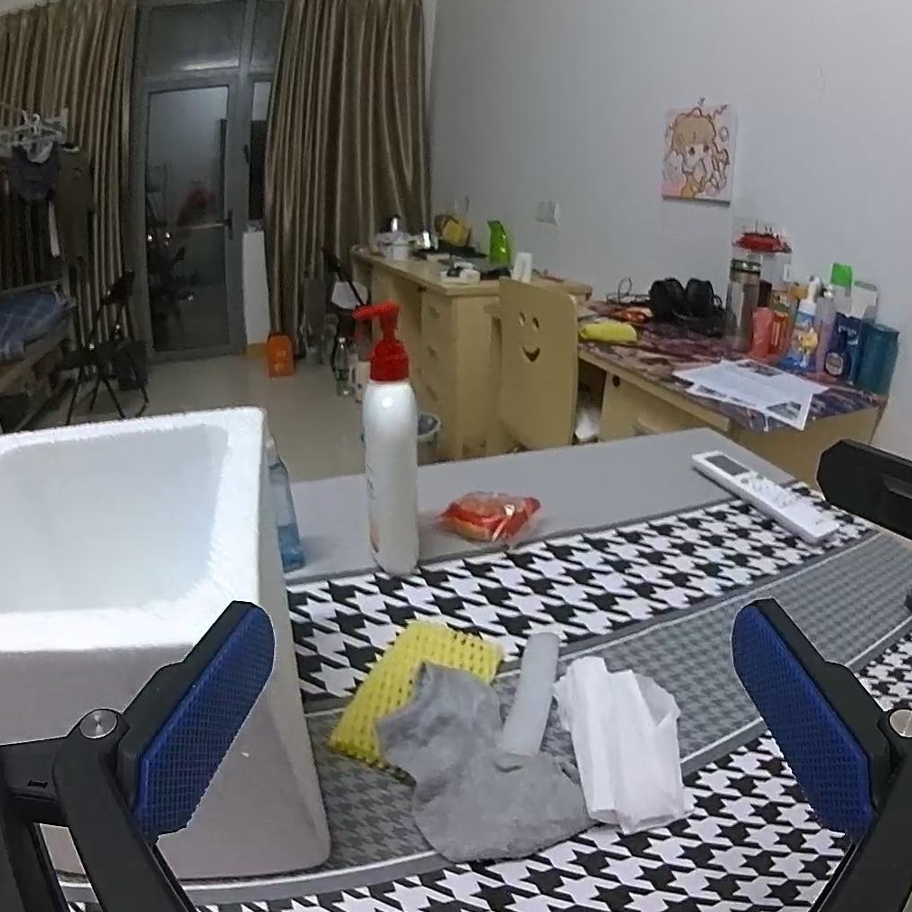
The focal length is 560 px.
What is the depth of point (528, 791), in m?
0.229
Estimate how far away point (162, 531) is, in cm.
26.4
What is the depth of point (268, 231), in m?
3.267
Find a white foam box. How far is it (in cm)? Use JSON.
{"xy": [72, 561], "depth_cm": 24.6}
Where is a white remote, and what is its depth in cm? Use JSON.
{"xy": [791, 508], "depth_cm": 50.5}
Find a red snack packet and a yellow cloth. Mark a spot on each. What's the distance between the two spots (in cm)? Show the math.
Red snack packet: at (479, 516), depth ~ 46.1 cm
Yellow cloth: at (605, 329), depth ~ 117.0 cm
Offset across the image ~ 38.7 cm
Depth offset = 117.0 - 46.1 = 70.9 cm
Straight-line distance = sqrt(offset across the image**2 + depth offset**2) = sqrt(38.7**2 + 70.9**2) = 80.8 cm
